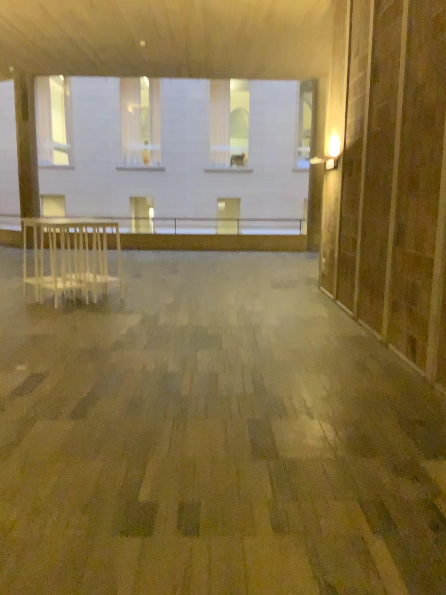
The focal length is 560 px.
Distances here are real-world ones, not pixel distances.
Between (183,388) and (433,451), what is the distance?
1.98 metres

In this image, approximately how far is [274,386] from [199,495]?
1.82 meters

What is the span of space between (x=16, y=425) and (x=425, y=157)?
12.4 feet

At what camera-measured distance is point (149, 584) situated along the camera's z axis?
7.52 ft

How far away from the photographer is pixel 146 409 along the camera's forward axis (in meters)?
4.15

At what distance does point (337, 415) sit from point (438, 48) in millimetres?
2933

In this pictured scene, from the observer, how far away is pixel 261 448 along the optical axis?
3535mm

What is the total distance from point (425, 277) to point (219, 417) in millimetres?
2131

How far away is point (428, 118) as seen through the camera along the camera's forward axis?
177 inches

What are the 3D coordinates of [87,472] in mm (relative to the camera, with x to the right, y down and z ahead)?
(-775, 997, 3205)

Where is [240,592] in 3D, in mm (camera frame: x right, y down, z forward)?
(71, 1179, 2250)

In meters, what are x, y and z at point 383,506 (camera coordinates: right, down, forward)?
(0.83, 1.08, 2.89)

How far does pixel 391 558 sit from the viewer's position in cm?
248

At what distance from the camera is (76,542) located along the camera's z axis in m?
2.56

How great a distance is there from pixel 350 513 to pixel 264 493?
1.51 ft

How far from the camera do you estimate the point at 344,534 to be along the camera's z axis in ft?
8.68

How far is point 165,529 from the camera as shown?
2666 mm

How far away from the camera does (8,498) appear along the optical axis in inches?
115
